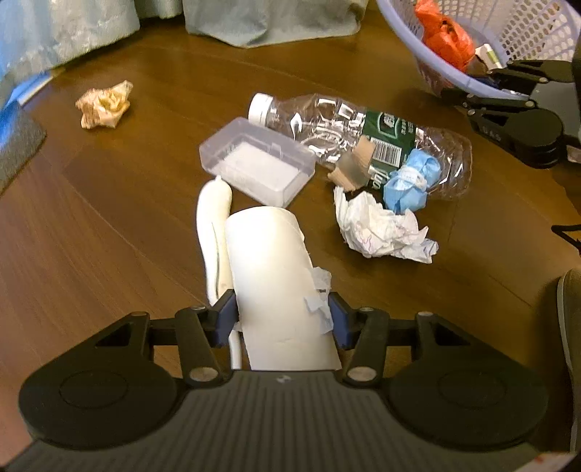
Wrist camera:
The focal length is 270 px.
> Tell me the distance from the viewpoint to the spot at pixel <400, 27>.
roughly 16.1 centimetres
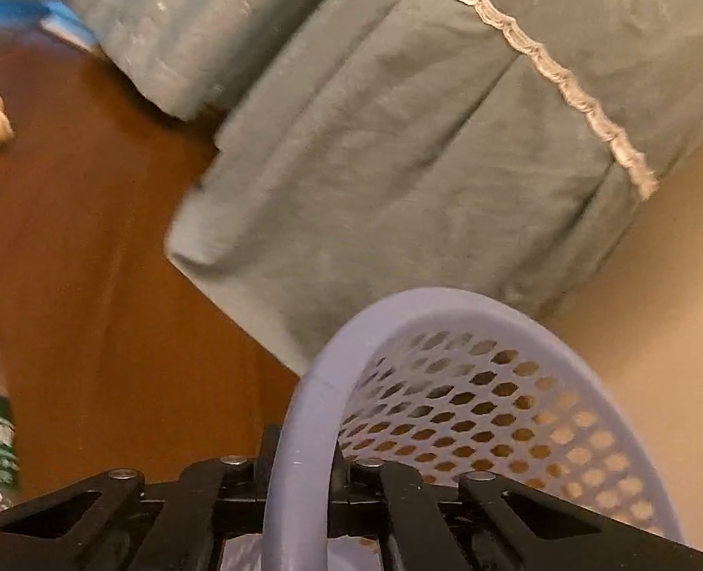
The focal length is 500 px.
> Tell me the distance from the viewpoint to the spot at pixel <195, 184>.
roughly 61.3 centimetres
